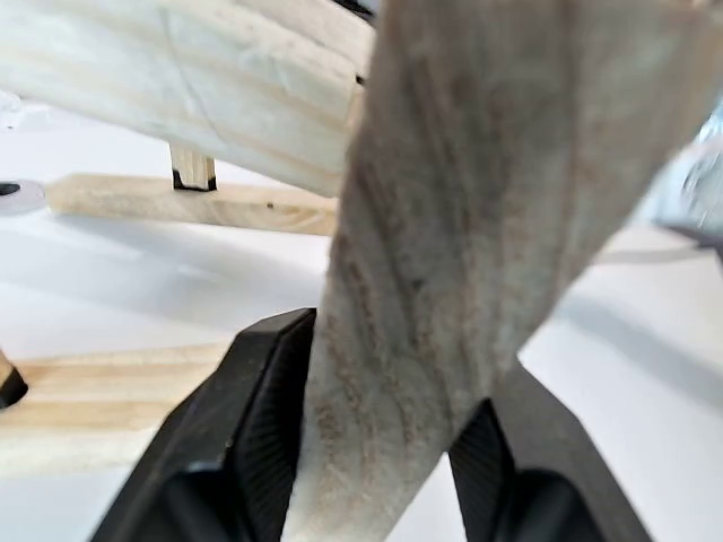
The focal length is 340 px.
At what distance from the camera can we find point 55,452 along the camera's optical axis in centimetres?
13.5

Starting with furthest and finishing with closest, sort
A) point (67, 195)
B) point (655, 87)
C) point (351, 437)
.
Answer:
point (67, 195) → point (351, 437) → point (655, 87)

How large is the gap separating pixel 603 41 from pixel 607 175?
0.052 ft

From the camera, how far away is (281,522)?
2.49 inches

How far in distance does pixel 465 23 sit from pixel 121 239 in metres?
0.285

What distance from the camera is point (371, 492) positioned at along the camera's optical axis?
71mm

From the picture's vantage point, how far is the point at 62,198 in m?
0.250

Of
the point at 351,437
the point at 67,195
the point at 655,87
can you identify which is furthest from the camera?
the point at 67,195

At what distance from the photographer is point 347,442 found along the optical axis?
0.065 meters

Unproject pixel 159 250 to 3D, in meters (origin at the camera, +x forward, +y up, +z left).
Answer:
(0.250, 0.033, 0.152)

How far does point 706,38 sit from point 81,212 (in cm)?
34.0

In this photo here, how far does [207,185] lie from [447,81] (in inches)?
10.35

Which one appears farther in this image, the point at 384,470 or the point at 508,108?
the point at 384,470

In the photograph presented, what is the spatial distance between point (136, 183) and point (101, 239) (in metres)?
0.050

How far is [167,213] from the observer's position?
27.0 centimetres

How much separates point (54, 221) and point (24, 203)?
1.41 inches

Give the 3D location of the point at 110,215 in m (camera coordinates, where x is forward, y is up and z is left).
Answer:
(0.264, 0.061, 0.199)

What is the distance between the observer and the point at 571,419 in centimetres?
5.9

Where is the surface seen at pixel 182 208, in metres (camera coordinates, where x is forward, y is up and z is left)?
(0.268, 0.068, 0.146)

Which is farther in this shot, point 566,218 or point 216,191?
point 216,191

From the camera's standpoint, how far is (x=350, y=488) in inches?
2.78

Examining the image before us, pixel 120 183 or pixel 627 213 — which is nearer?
pixel 627 213

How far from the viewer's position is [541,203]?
4.8 centimetres
